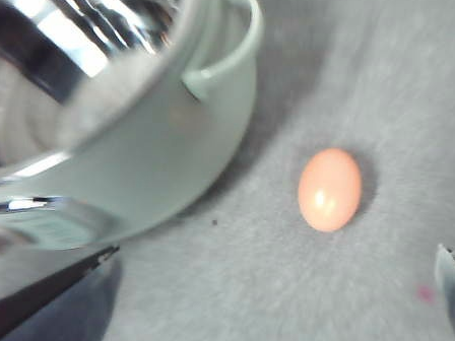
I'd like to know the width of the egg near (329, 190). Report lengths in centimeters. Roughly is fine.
4 centimeters, roughly.
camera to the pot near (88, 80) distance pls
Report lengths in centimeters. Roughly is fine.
The depth is 40 centimeters.
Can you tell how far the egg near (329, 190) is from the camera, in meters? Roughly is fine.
Looks like 0.30 meters.
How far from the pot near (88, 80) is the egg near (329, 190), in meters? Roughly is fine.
About 0.24 meters apart.
